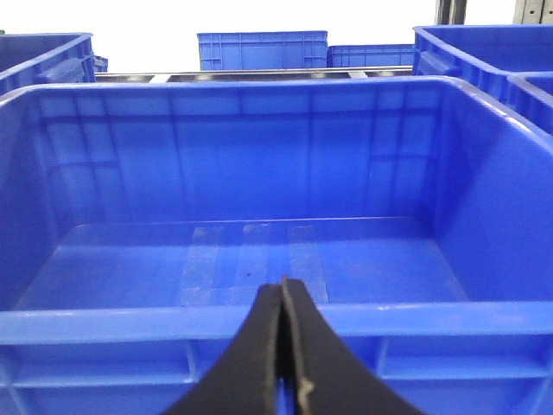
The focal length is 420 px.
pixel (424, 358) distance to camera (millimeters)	164
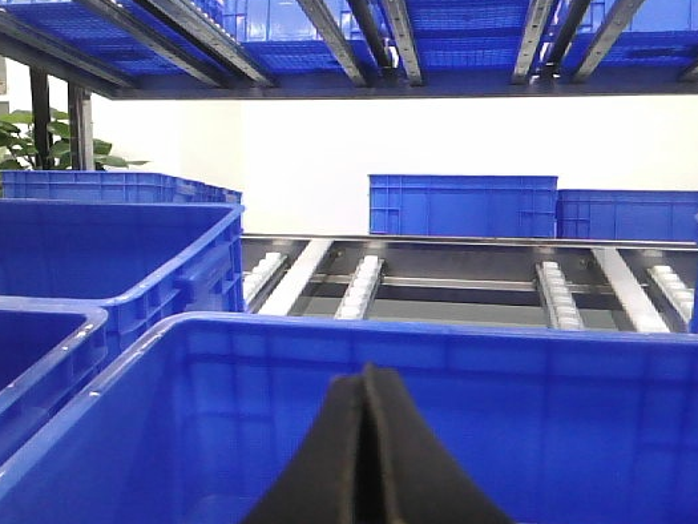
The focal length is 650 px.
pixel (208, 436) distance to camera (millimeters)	498
